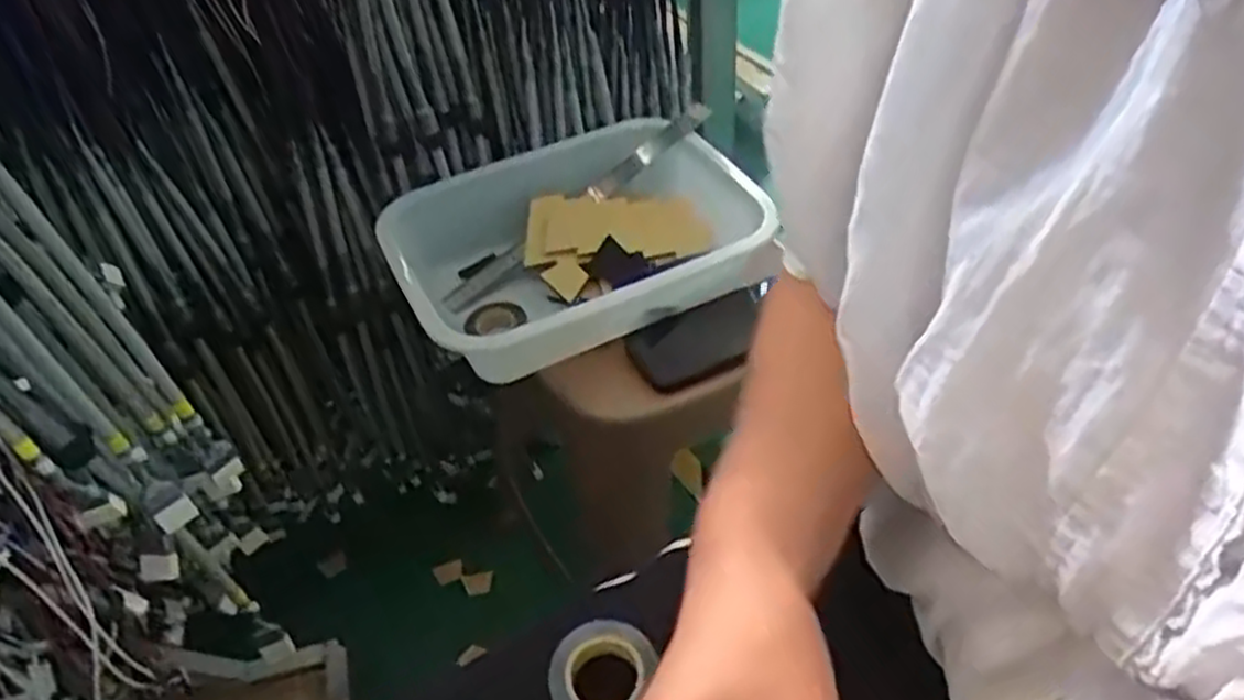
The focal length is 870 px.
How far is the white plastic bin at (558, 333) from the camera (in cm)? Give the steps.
Opposite edges: (415, 316), (754, 180)
True size ≈ 34.5 cm
Apparent size = sqrt((754 - 415)^2 + (316 - 180)^2) = 365 px
Depth = focal length * true size / apparent size = 870 * 34.5 / 365 = 82.2 cm
